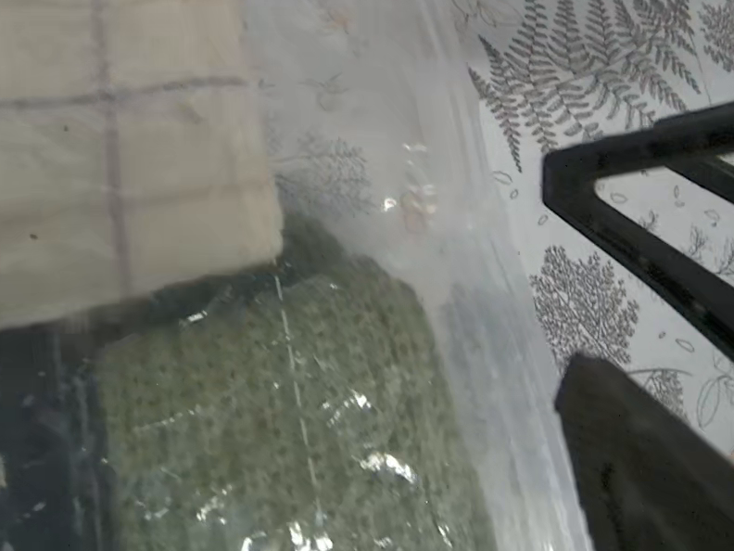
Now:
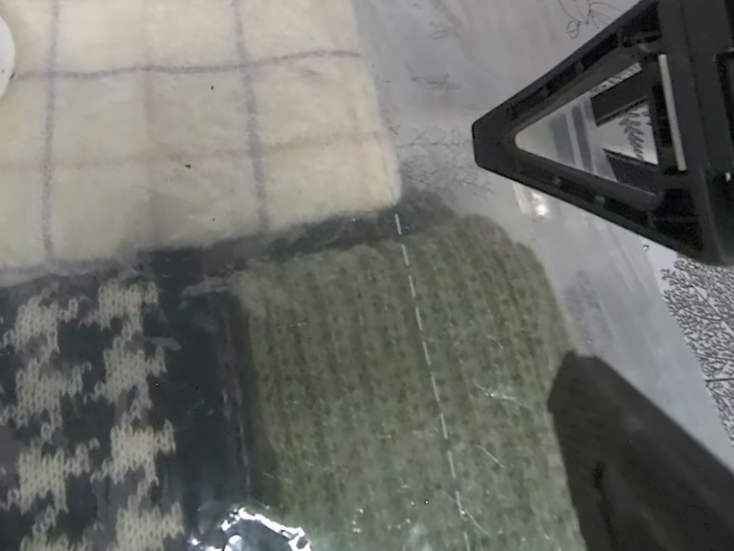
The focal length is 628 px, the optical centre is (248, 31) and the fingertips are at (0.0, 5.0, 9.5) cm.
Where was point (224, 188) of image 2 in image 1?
[79, 256]
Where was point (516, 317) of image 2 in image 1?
[396, 377]
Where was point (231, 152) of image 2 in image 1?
[87, 210]
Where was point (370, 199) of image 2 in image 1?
[249, 258]
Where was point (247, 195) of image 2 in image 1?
[108, 263]
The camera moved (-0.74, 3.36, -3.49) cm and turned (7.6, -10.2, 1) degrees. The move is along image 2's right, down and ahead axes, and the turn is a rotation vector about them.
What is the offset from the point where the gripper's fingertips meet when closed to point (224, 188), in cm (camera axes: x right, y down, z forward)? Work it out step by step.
Same point in image 1: (79, 256)
Lens distortion: small
Corrected for the turn = (79, 256) rotated by (-7.6, 10.2, -1) degrees = (193, 348)
Parallax in y = 348 - 188 = 160 px
Pixels from centre = 348 - 31 = 317 px
Depth = (focal length · move down - pixels from centre · move ahead) / parallax = (628 · 3.36 - 317 · (-3.49)) / 160 = (2110.08 - (-1106.33)) / 160 = 3216.41 / 160 = 20.1 cm
Right of the camera ≈ -0.8 cm
Down from the camera ≈ 4.7 cm
From the fingertips = (right, down, depth) - fingertips = (-0.8, 4.7, 20.1) - (0.0, 5.0, 9.5) = (-0.8, -0.3, 10.6) cm
Between the fingers? no
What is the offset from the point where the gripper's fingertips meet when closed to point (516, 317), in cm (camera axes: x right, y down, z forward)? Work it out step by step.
Same point in image 1: (396, 377)
Lens distortion: small
Corrected for the turn = (396, 377) rotated by (-7.6, 10.2, -1) degrees = (549, 519)
Parallax in y = 519 - 317 = 202 px
Pixels from centre = 519 - 31 = 488 px
Depth = (focal length · move down - pixels from centre · move ahead) / parallax = (628 · 3.36 - 488 · (-3.49)) / 202 = (2110.08 - (-1703.12)) / 202 = 3813.2 / 202 = 18.9 cm
Right of the camera ≈ 8.1 cm
Down from the camera ≈ 8.0 cm
From the fingertips = (right, down, depth) - fingertips = (8.1, 8.0, 18.9) - (0.0, 5.0, 9.5) = (8.1, 3.0, 9.4) cm
Between the fingers? no
